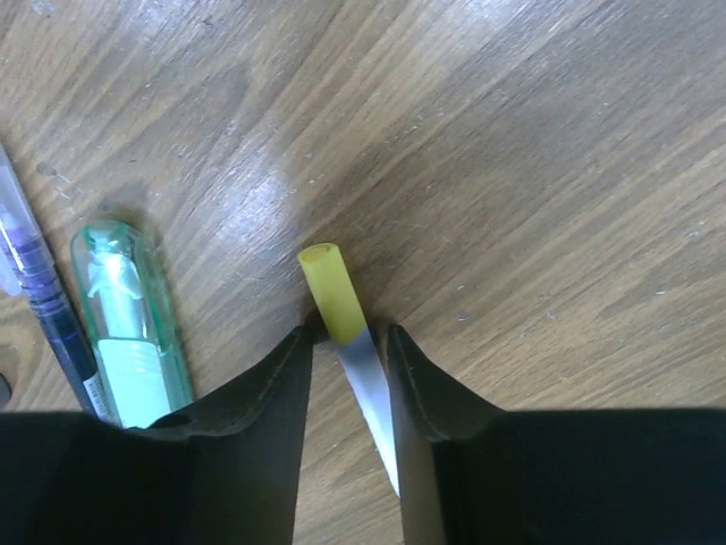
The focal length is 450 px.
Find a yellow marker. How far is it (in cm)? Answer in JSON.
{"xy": [321, 260], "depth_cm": 12.9}
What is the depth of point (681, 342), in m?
0.154
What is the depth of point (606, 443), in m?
0.032
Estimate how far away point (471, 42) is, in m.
0.106
